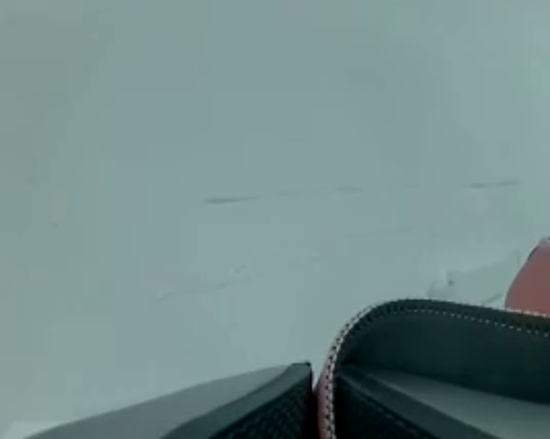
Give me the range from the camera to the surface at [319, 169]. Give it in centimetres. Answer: 61.7
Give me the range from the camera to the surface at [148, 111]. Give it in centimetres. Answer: 51.2
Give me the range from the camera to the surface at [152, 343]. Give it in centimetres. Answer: 53.3
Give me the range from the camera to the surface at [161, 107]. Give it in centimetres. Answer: 51.8
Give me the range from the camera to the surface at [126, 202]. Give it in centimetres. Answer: 51.1
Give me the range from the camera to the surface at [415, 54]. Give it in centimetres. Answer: 67.5
